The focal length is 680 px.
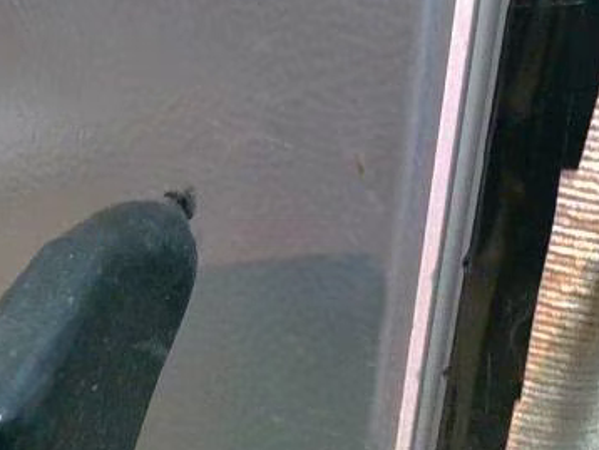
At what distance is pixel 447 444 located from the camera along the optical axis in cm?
12.1

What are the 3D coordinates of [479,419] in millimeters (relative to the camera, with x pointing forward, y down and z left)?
(116, 33, -30)

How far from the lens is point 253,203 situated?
0.126 meters

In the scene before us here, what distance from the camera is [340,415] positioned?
0.139 metres

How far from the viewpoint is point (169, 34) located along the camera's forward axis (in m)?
0.123

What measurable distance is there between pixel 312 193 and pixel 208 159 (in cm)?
2.2

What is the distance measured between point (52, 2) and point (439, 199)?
0.293 ft

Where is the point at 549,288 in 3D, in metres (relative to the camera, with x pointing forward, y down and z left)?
(0.101, 0.010, -0.038)

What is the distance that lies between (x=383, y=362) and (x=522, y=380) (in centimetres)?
3.0

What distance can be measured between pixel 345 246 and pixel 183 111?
39 mm

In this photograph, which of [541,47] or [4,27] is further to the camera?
[4,27]

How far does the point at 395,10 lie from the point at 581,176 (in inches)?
1.45

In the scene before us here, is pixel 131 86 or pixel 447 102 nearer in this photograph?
pixel 447 102

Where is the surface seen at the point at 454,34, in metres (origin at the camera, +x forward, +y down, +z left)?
(0.092, -0.027, -0.022)

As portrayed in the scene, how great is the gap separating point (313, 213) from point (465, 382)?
3.9 cm

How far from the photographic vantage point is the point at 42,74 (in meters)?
0.146

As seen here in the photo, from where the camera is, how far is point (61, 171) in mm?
151

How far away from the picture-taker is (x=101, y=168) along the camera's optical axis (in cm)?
14.3

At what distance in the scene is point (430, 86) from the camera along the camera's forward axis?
10.2 cm

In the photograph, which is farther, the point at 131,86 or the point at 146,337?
the point at 131,86

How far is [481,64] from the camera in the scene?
9.1 cm
